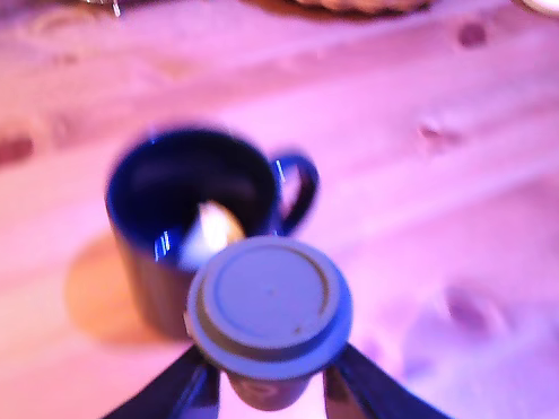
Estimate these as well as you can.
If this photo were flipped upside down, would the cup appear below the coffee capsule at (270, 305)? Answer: yes
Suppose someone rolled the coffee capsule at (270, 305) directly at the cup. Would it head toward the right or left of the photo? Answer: left
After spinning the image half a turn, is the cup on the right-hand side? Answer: yes
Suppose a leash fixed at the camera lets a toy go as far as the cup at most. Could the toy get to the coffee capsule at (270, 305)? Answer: yes
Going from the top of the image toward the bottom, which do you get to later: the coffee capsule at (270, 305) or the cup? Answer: the coffee capsule
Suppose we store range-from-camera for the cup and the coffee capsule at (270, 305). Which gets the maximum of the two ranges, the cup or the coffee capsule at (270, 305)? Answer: the cup
